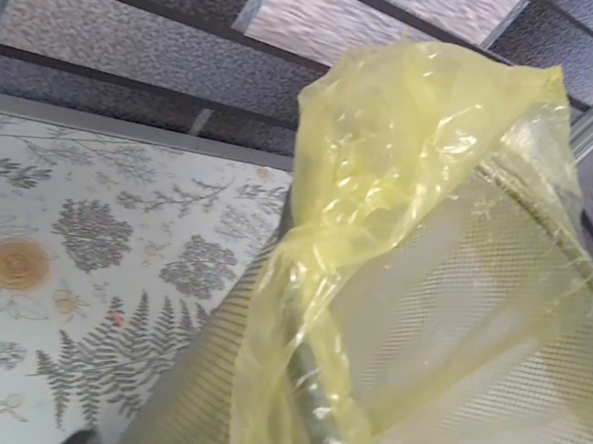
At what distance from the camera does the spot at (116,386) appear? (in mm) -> Close to 449 mm.
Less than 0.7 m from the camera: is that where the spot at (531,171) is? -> Yes.
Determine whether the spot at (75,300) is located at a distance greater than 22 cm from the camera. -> Yes.
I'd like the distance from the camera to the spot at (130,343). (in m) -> Its depth is about 0.47 m.
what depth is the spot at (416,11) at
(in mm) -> The depth is 598 mm.
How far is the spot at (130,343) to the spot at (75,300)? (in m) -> 0.05 m
